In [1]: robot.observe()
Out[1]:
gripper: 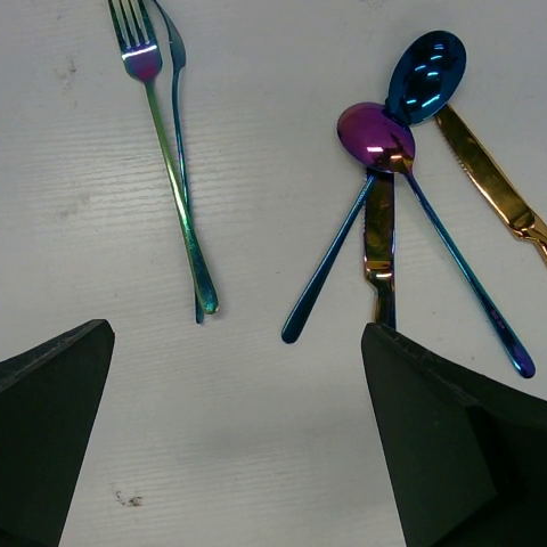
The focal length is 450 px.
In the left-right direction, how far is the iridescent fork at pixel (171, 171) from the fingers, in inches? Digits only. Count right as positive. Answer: -1.8
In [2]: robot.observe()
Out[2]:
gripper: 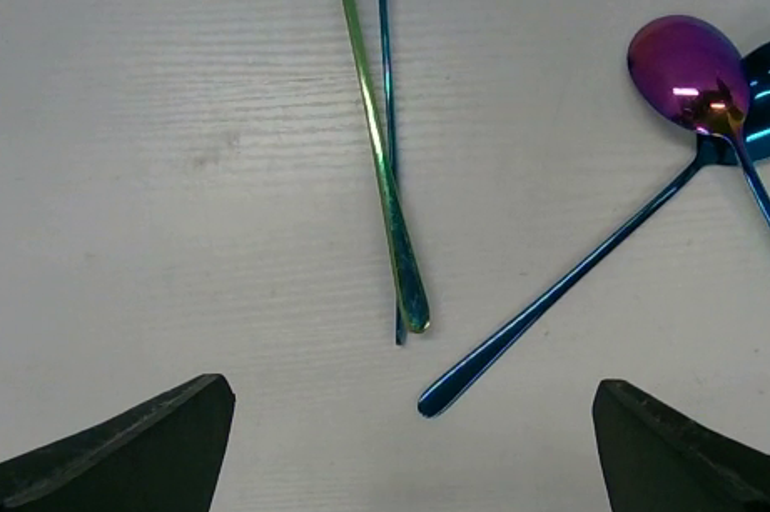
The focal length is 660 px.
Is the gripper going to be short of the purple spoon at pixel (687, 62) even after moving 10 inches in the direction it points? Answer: no
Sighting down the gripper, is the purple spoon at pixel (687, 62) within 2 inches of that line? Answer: no
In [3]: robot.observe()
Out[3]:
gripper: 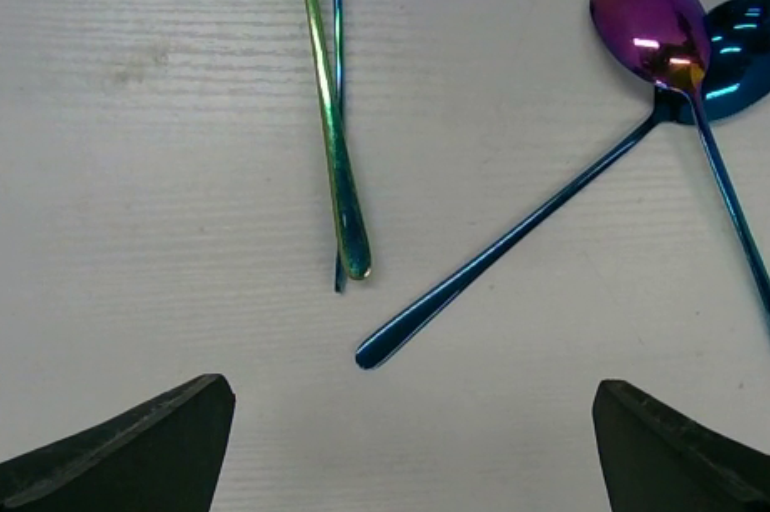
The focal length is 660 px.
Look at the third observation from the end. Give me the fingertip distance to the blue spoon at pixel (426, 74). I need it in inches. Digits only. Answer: 8.0
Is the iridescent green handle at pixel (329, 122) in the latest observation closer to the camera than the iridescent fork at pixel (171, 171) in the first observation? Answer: yes
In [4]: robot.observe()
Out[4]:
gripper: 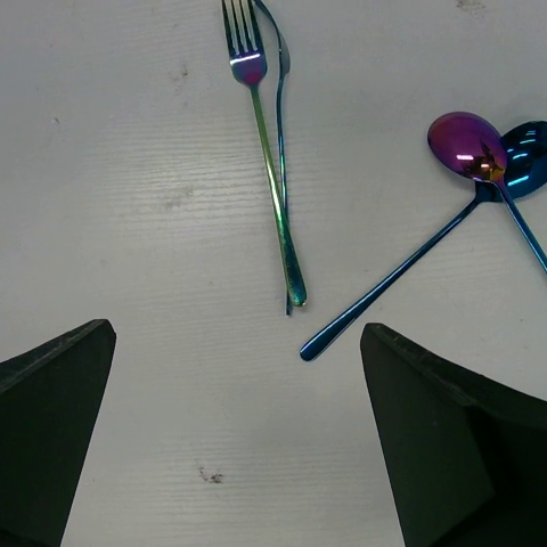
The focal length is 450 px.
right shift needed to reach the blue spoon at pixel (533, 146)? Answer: yes
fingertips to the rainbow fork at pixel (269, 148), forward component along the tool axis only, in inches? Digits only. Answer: 6.9
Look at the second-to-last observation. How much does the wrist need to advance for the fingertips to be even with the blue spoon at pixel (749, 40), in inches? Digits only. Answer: 5.8
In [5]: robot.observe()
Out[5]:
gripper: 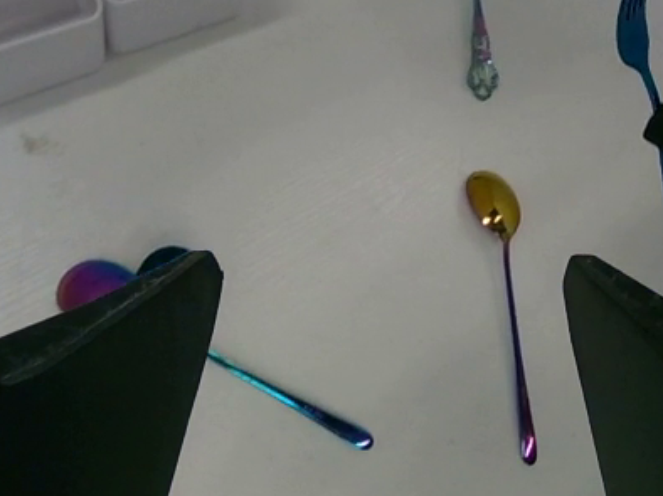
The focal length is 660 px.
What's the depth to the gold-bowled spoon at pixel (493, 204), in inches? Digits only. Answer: 18.4
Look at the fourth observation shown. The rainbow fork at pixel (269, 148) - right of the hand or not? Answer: yes
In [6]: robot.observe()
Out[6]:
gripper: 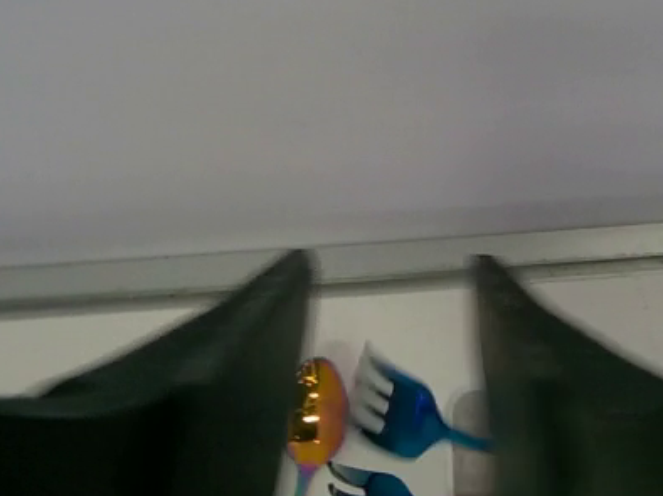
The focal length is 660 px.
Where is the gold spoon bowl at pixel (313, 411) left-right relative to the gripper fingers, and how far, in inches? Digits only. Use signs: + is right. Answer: -1.7
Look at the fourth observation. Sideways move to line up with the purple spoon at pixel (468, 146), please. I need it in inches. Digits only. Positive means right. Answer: 5.4
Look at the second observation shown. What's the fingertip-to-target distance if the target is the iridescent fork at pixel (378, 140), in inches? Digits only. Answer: 5.5
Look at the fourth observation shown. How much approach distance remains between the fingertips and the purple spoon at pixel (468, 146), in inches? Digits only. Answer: 6.1
